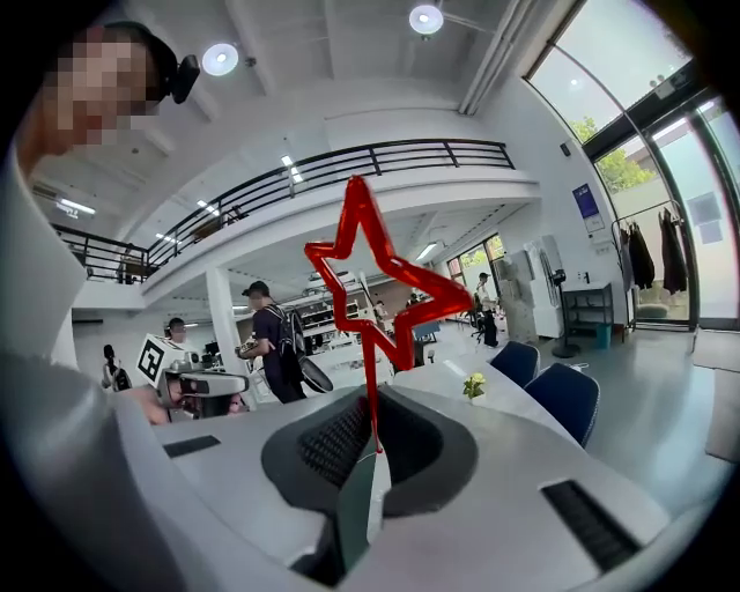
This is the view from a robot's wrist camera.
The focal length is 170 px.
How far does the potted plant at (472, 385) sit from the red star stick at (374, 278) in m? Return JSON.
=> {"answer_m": 5.55}
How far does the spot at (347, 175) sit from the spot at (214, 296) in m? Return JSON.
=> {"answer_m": 2.81}
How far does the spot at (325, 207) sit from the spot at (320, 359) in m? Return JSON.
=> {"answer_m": 2.18}
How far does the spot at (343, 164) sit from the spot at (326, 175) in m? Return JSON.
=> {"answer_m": 0.35}
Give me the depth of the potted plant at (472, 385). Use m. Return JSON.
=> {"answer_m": 0.68}
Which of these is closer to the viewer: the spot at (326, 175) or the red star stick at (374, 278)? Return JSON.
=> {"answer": "spot at (326, 175)"}
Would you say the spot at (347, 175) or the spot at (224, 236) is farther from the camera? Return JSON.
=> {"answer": "spot at (347, 175)"}
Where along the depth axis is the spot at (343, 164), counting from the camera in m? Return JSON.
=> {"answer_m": 2.44}
